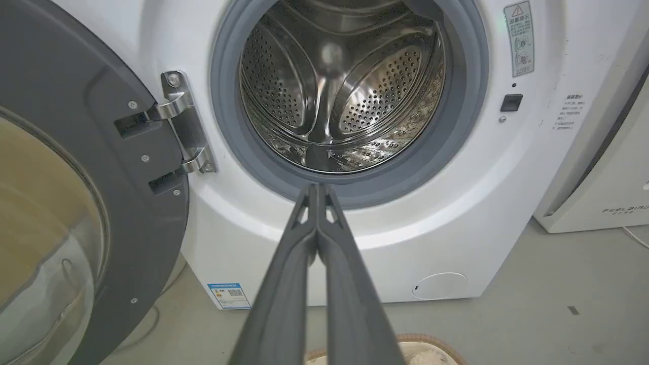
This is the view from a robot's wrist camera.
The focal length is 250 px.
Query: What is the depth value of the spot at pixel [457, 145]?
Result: 0.343m
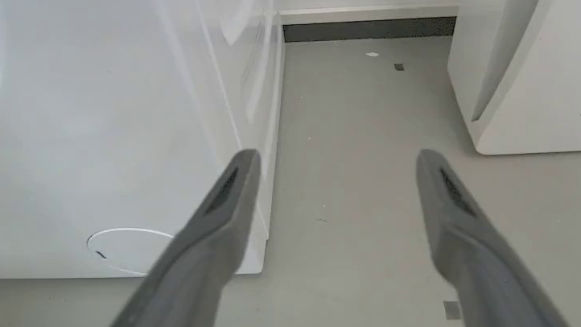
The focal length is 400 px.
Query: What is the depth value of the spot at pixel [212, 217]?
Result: 0.090m
